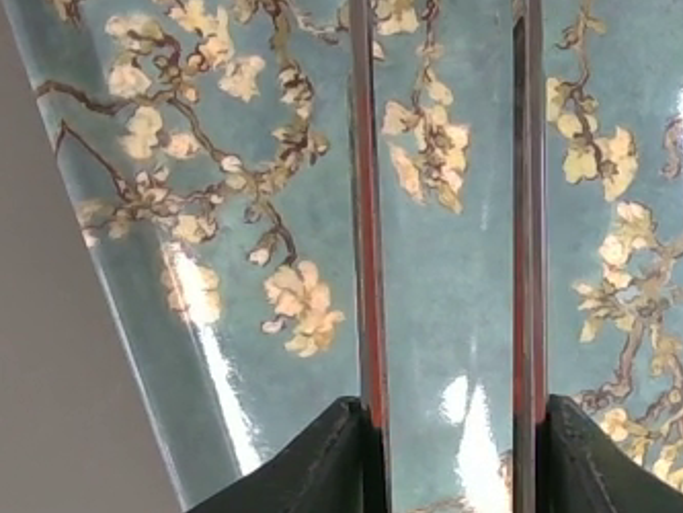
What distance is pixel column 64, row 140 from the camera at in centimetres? ~20.4 centimeters
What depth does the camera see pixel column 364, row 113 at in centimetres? ~20.5 centimeters
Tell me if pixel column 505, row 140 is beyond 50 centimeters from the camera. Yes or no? No
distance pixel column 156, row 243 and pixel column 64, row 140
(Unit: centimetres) ~3.4 centimeters
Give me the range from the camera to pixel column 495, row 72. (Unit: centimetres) ~20.1 centimeters
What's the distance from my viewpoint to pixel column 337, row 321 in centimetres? ~21.8 centimeters
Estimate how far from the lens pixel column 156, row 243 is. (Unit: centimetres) ~21.9 centimeters
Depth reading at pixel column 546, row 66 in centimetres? ~19.9 centimeters
